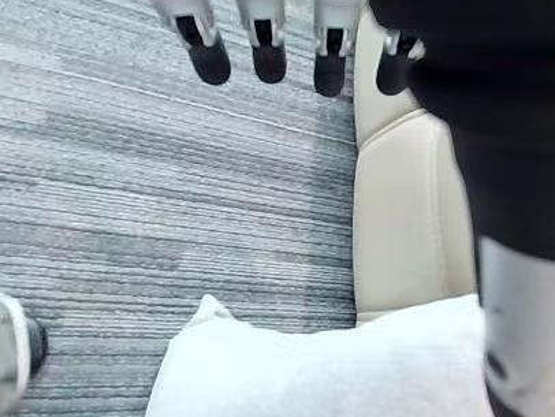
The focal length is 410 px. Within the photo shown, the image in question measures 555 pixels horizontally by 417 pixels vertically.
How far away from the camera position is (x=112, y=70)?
462mm

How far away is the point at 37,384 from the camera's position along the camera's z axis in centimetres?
39.4

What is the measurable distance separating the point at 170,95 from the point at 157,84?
0.058 ft

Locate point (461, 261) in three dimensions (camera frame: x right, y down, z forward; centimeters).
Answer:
(13.3, 3.9, 28.8)

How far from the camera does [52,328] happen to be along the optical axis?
15.93 inches

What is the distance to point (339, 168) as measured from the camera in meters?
0.524

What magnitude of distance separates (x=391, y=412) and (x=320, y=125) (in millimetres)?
418

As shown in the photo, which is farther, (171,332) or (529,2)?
(171,332)

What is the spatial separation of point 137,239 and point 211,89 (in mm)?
191

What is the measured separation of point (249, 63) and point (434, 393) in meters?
0.457

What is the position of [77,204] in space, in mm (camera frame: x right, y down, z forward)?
(-192, -6, 427)

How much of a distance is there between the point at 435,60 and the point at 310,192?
452 millimetres

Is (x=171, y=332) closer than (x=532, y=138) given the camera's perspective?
No

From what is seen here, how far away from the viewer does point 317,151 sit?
1.705 ft

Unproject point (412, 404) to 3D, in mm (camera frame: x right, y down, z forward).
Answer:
(49, 71, 151)

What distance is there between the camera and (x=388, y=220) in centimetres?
39.6

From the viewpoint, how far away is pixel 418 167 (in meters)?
0.349

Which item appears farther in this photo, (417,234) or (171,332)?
(171,332)

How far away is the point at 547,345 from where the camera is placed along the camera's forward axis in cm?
6.0

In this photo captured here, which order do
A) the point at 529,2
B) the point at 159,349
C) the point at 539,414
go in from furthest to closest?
the point at 159,349 → the point at 539,414 → the point at 529,2

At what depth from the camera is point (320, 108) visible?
0.536 meters

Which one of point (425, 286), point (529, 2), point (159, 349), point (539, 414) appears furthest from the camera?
point (159, 349)

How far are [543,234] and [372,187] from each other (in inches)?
15.54
